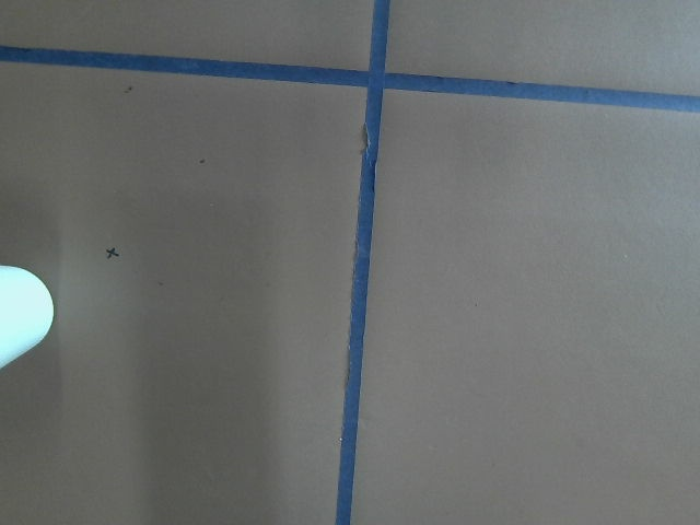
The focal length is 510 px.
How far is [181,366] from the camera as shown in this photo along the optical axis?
1.115ft

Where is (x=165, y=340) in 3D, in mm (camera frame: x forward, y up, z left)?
(338, -53, 124)

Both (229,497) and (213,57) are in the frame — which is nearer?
(213,57)

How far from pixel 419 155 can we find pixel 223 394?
0.21 metres

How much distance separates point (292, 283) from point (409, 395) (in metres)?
0.11

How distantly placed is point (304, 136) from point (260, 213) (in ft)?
0.19

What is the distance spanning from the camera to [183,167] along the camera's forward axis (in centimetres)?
32.9

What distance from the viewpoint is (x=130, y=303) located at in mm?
335

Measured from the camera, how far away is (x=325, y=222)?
0.33m

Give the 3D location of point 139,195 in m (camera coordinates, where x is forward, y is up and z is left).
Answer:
(0.330, 0.043, 0.138)

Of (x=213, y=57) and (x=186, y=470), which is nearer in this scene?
(x=213, y=57)

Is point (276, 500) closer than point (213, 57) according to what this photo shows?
No

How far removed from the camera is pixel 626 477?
354 millimetres

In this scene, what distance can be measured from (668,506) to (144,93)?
0.46 m

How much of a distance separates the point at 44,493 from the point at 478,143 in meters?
0.38

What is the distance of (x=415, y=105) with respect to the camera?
32.9 centimetres

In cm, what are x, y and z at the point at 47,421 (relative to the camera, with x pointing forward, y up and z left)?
(34.1, -10.9, 20.5)

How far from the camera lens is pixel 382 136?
1.083 feet

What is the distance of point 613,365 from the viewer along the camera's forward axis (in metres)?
0.35

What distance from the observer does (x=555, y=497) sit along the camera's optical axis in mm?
354

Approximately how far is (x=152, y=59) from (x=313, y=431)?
10.48 inches
